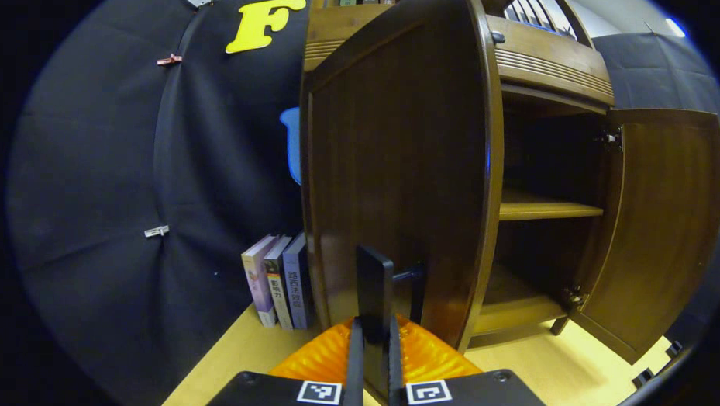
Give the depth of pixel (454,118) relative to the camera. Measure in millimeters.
112 mm

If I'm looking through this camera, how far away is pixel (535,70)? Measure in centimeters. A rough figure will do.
26 cm

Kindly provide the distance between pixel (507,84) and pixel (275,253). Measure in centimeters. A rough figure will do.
58 cm

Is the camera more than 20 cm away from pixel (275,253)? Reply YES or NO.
YES

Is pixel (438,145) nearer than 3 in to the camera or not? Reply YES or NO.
NO

